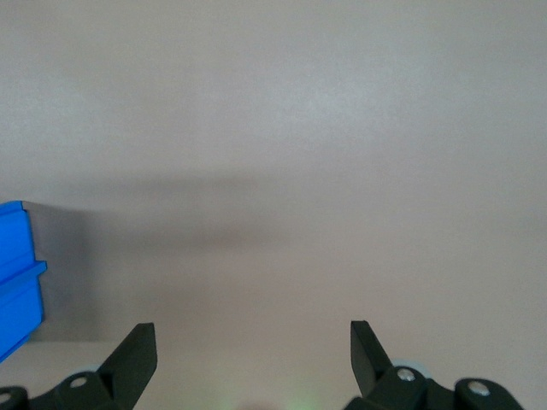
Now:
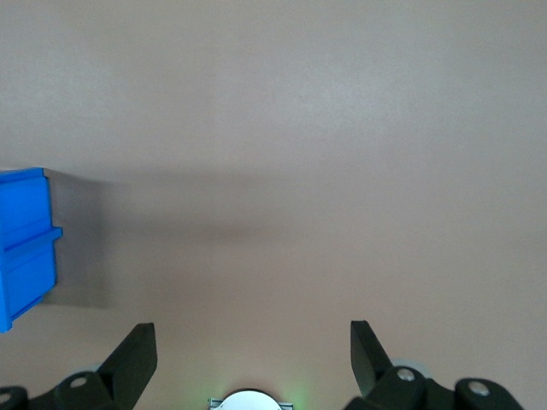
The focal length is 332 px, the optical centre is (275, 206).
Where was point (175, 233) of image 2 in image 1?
[165, 258]
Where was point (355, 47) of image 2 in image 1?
[336, 56]
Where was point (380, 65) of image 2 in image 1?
[363, 72]
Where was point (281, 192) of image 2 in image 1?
[272, 209]
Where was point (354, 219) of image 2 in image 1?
[348, 230]
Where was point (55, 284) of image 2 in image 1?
[42, 321]
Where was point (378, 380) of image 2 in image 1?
on the gripper
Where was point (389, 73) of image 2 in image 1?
[373, 80]
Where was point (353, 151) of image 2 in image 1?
[342, 162]
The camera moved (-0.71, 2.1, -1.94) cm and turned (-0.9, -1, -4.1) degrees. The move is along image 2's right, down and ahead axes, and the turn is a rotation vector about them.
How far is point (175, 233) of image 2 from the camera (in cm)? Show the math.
Match in image 1: (165, 258)
Lens distortion: small
With the camera's turn undone = (165, 258) rotated by (0.9, 1, 4.1) degrees = (168, 245)
Shift in y = 245 - 233 = 12 px
Pixels from centre = 245 - 206 = 39 px
Depth = (focal length * move down - pixels from centre * move ahead) / shift = (332 * 2.1 - 39 * (-1.94)) / 12 = (697.2 - (-75.66)) / 12 = 772.86 / 12 = 64.4 cm
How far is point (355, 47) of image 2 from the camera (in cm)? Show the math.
Match in image 1: (336, 56)
Lens distortion: small
With the camera's turn undone = (336, 56) rotated by (0.9, 1, 4.1) degrees = (353, 54)
Shift in y = 54 - 47 = 7 px, too small to triangulate
Depth by eye: about 56.1 cm
